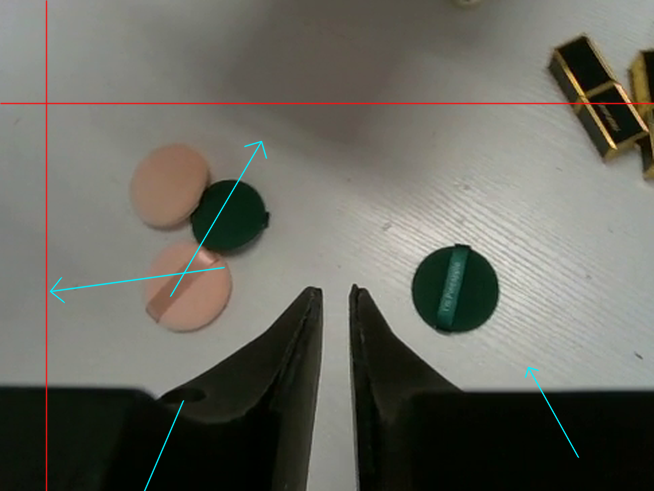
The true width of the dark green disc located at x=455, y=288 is 5.1 cm.
